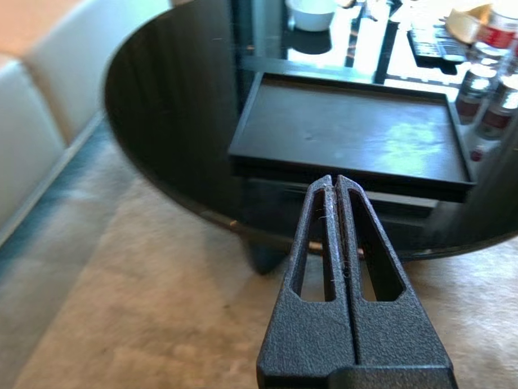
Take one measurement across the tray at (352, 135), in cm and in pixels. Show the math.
Actual size ≈ 35.7 cm
Endpoints: (238, 122), (462, 148)
Size in pixels = √((462 − 238)² + (148 − 122)²) = 226 px
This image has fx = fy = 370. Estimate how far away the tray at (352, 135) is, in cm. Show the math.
Depth = focal length × actual size / size in pixels = 370 × 35.7 / 226 = 58.4 cm
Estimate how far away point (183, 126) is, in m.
0.584
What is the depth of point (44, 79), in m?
0.846
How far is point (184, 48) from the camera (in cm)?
75.6
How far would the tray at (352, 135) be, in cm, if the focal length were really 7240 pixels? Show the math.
Depth = focal length × actual size / size in pixels = 7240 × 35.7 / 226 = 1143.7 cm
